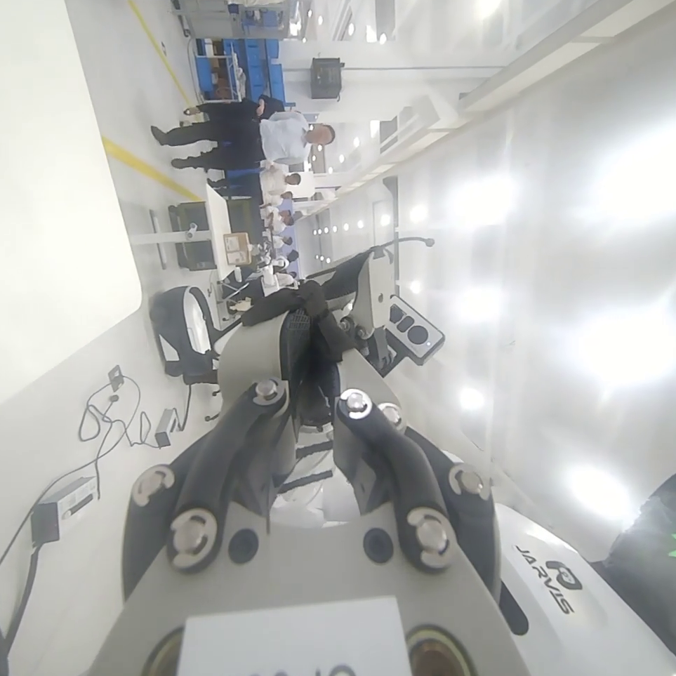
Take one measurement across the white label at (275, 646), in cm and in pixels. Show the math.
True span ≈ 3.4 cm
Edges: (182, 646), (405, 646)
Span in pixels = 405 - 182 = 223 px
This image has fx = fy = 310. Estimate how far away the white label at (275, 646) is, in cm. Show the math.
Depth = focal length * true span / span in pixels = 310 * 3.4 / 223 = 4.7 cm
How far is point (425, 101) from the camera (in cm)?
520.4
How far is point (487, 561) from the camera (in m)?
0.061
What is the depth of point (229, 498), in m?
0.071
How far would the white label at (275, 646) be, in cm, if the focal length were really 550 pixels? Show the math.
Depth = focal length * true span / span in pixels = 550 * 3.4 / 223 = 8.4 cm
